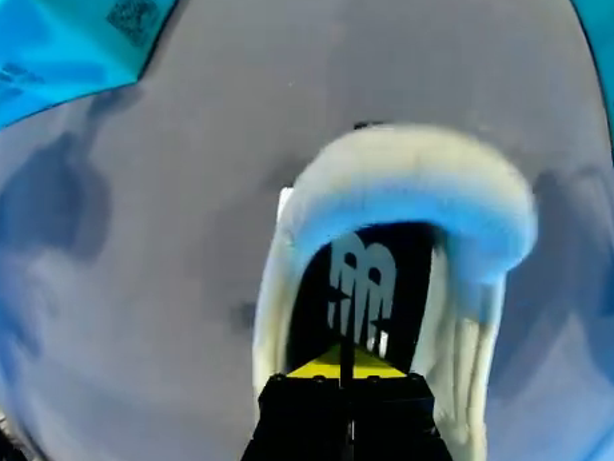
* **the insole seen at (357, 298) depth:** 11.5 cm.
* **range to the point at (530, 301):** 14.6 cm.
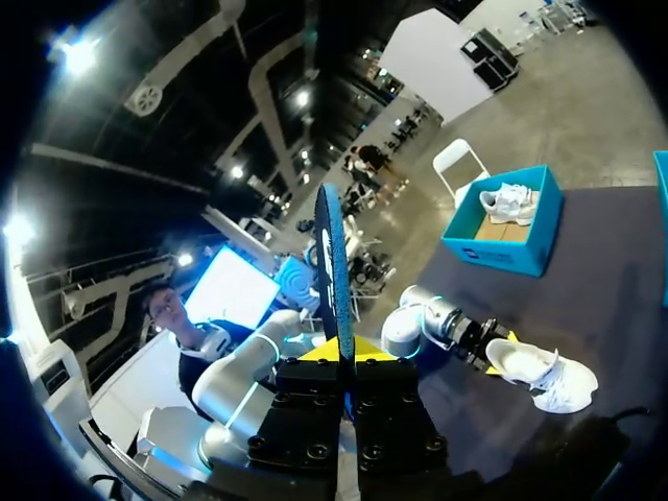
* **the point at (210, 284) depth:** 158.4 cm.
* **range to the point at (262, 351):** 45.7 cm.
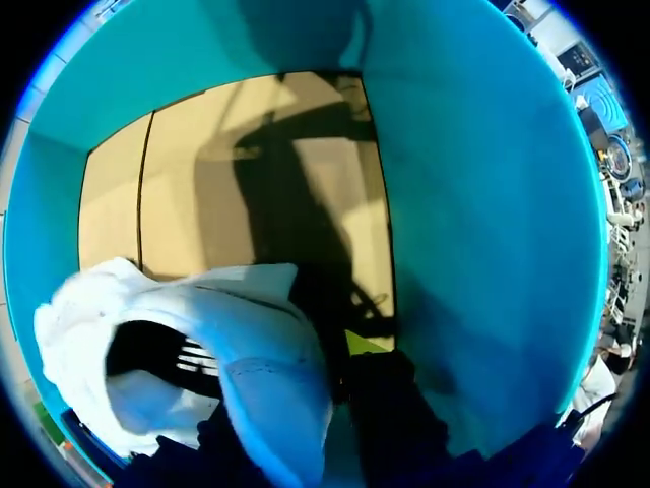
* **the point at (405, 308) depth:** 13.0 cm.
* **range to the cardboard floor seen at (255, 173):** 14.4 cm.
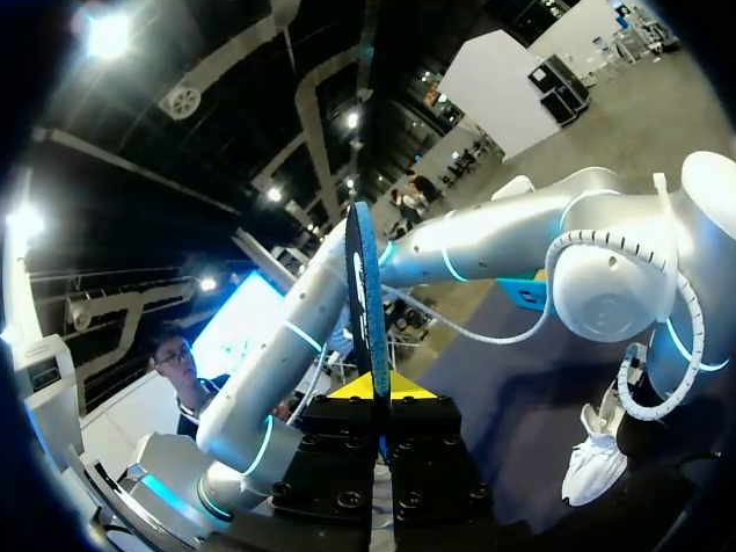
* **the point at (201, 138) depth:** 339.0 cm.
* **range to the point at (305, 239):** 745.0 cm.
